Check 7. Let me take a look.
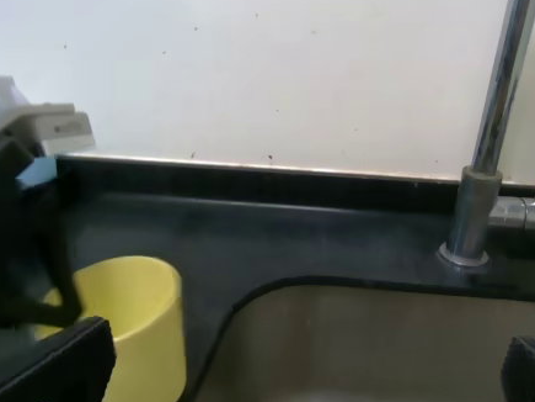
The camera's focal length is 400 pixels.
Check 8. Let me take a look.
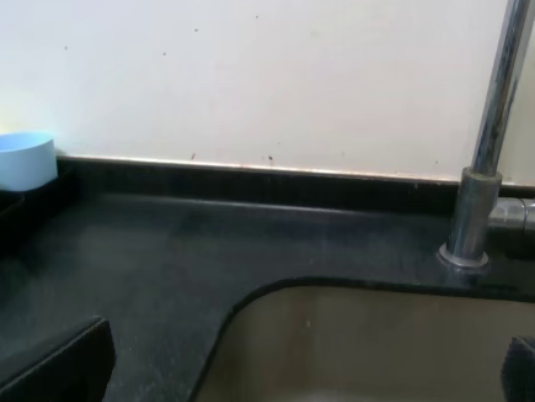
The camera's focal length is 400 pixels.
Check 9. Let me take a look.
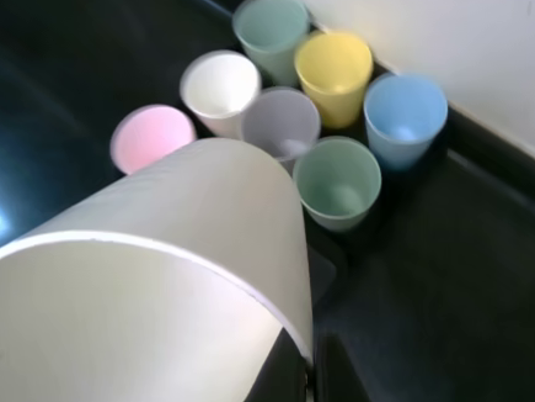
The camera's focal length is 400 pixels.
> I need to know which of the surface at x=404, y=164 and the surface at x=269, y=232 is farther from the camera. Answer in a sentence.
Of the surface at x=404, y=164 and the surface at x=269, y=232, the one with the larger depth is the surface at x=404, y=164.
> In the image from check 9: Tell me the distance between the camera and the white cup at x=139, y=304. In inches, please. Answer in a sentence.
The z-distance from the camera to the white cup at x=139, y=304 is 5.0 inches.
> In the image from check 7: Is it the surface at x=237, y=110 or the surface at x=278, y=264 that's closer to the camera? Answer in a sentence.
For the surface at x=237, y=110 versus the surface at x=278, y=264, closer to the camera is the surface at x=278, y=264.
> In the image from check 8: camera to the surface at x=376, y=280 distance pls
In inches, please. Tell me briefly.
The surface at x=376, y=280 sits 14.5 inches from the camera.
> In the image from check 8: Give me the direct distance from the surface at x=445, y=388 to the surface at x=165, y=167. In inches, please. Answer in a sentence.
distance from the surface at x=445, y=388 to the surface at x=165, y=167 is roughly 15.2 inches
